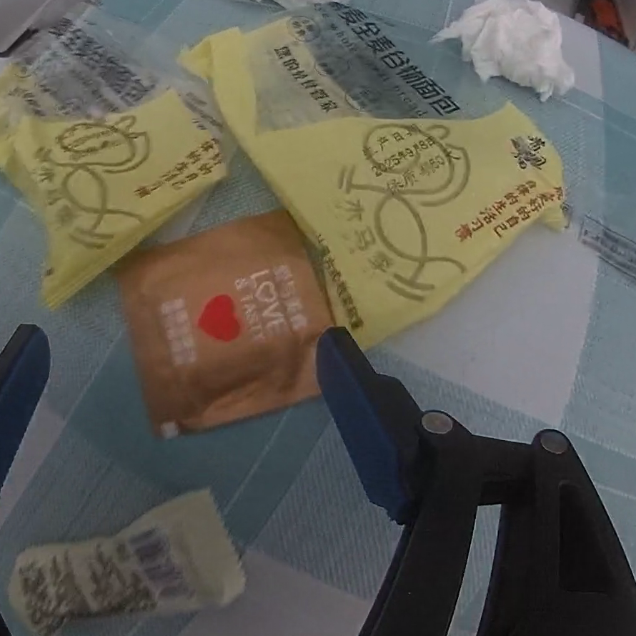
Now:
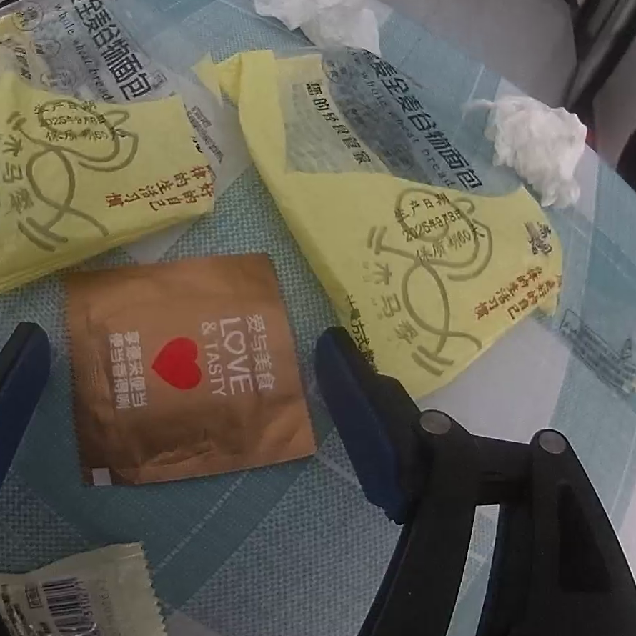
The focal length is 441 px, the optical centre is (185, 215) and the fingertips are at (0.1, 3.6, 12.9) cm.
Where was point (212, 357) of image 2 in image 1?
[249, 308]
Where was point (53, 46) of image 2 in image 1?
[55, 81]
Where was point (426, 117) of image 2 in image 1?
[399, 54]
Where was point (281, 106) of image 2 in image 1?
[252, 76]
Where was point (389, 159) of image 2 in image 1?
[358, 102]
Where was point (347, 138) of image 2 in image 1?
[315, 91]
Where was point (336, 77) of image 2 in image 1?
[303, 36]
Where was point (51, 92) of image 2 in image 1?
[66, 121]
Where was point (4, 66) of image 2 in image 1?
[19, 112]
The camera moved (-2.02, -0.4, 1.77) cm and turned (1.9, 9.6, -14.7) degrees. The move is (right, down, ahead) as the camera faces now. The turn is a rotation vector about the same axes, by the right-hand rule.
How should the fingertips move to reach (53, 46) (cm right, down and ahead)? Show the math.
In image 1: (55, 81)
Lens distortion: too large to triangulate
Estimated depth ≈ 16.3 cm
Right of the camera ≈ -5.3 cm
Down from the camera ≈ -6.8 cm
Offset = (right, down, depth) - fingertips = (-5.3, -6.8, 16.3) - (0.1, 3.6, 12.9) = (-5.4, -10.4, 3.4) cm
Between the fingers? no
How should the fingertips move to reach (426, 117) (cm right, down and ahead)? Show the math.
In image 1: (399, 54)
Lens distortion: significant, but it mostly cancels in the depth
Corrected for the turn = (399, 54) rotated by (-1.9, -9.6, 14.7) degrees = (342, 126)
Parallax in x = 342 - 426 = -84 px
Pixels from centre = 342 - 185 = 157 px
Depth = (focal length × move right - pixels from centre × move ahead) / parallax = (441 × (-2.02) - 157 × 1.77) / (-84) = (-890.82 - 277.89) / (-84) = -1168.71 / (-84) = 13.9 cm
Right of the camera ≈ 8.7 cm
Down from the camera ≈ -3.5 cm
Offset = (right, down, depth) - fingertips = (8.7, -3.5, 13.9) - (0.1, 3.6, 12.9) = (8.6, -7.1, 1.0) cm
Between the fingers? no
